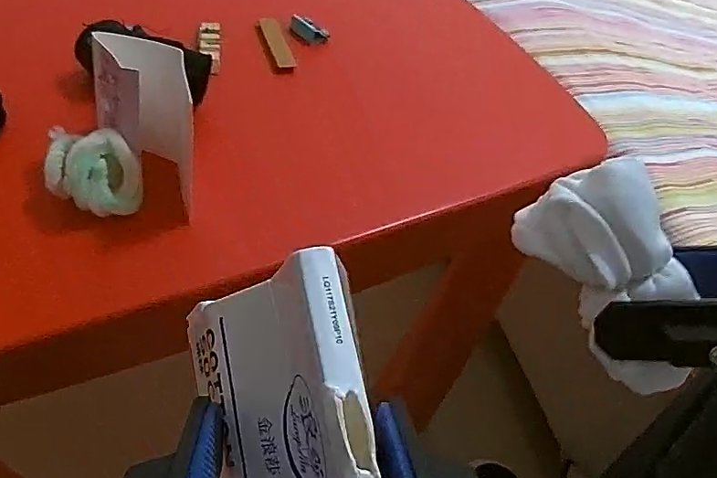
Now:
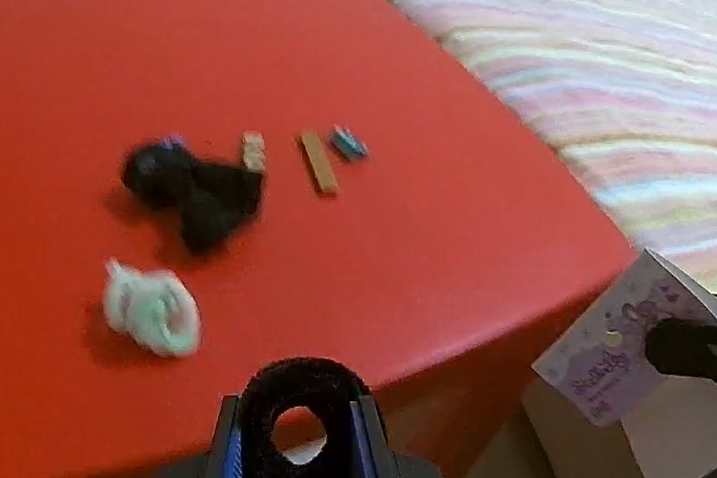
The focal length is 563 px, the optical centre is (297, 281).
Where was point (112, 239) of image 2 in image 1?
[60, 116]
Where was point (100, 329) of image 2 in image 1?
[42, 198]
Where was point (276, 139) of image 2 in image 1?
[234, 26]
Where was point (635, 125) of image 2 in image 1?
[611, 43]
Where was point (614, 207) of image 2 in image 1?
[590, 112]
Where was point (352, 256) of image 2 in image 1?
[310, 128]
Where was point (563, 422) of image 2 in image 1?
[545, 344]
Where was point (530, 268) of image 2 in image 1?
[501, 146]
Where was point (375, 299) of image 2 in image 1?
[335, 167]
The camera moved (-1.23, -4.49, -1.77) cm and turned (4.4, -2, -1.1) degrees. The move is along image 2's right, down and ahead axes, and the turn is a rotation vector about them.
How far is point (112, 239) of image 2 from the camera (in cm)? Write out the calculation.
Same point in image 1: (60, 116)
Lens distortion: too large to triangulate
Depth by eye ≈ 30.4 cm
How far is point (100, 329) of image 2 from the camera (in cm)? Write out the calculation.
Same point in image 1: (42, 198)
Lens distortion: too large to triangulate
Depth by eye ≈ 26.6 cm
